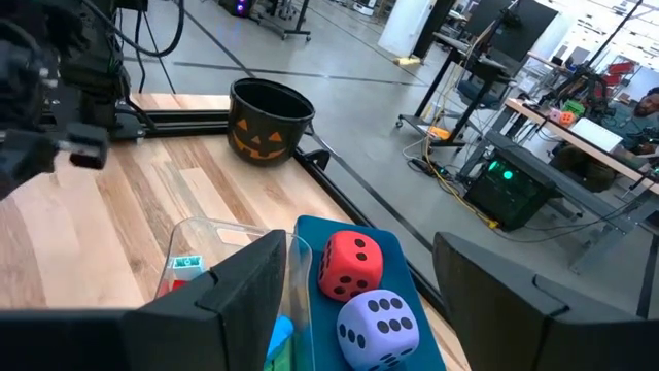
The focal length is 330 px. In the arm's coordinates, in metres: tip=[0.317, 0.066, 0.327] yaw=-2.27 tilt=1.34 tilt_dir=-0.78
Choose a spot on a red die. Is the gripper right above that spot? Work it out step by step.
Red die: pixel (351, 261)
Where the gripper would land: below the image
Gap right in the image ≈ 0.112 m
Gap up in the image ≈ 0.259 m
Image right, in the arm's axes = (cos(yaw), sin(yaw)) = (cos(-2.27), sin(-2.27)) = (-0.644, -0.765)
Image up, in the arm's axes = (-sin(yaw), cos(yaw)) = (0.765, -0.644)
Move = gap right * image right + gap up * image up = 0.112 * (-0.644, -0.765) + 0.259 * (0.765, -0.644) = (0.126, -0.252) m
New position = tip + move = (0.317, 0.066) + (0.126, -0.252) = (0.443, -0.186) m
Length of the move = sqrt(0.126^2 + (-0.252)^2) = 0.282 m
Lined up (within 0.02 m)? 0.282 >= 0.02, so no
